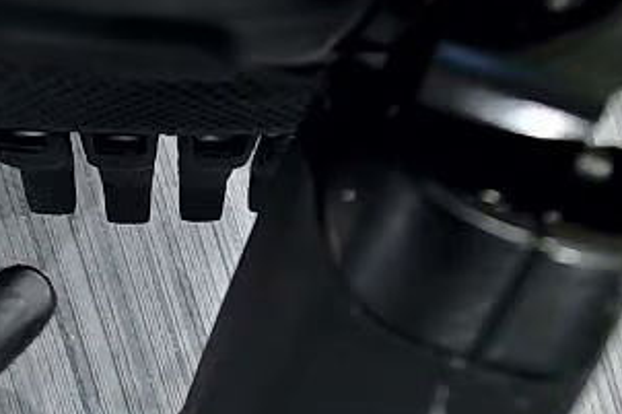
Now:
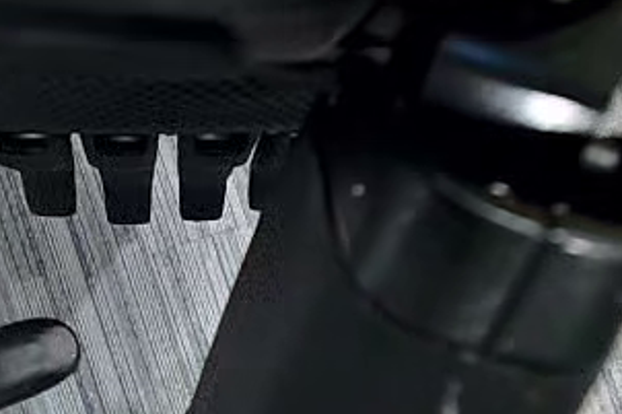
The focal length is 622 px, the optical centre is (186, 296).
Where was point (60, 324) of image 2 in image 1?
[38, 272]
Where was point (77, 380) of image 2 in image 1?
[57, 321]
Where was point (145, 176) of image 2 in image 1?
on the gripper
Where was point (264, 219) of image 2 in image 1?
on the gripper
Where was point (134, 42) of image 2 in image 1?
on the gripper
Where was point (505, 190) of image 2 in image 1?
on the gripper
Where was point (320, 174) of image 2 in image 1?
on the gripper
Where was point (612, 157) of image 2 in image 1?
on the gripper
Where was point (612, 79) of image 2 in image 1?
on the gripper
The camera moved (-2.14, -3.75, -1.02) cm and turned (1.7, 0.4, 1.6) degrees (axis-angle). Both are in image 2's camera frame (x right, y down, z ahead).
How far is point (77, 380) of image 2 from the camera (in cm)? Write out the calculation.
Same point in image 1: (57, 321)
Lens distortion: small
Corrected for the turn = (57, 321) rotated by (-1.7, -0.4, -1.6) degrees = (53, 343)
Parallax in y = 343 − 380 = -37 px
Pixels from centre = 343 − 296 = 47 px
Depth = (focal length × move down − pixels from centre × move ahead) ÷ parallax = (622 × (-3.75) − 47 × (-1.02)) ÷ (-37) = (-2332.5 − (-47.94)) ÷ (-37) = -2284.56 ÷ (-37) = 61.7 cm
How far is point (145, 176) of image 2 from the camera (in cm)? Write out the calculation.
Same point in image 1: it moves with the camera, so can't triangulate
Estimated depth ≈ 15.8 cm
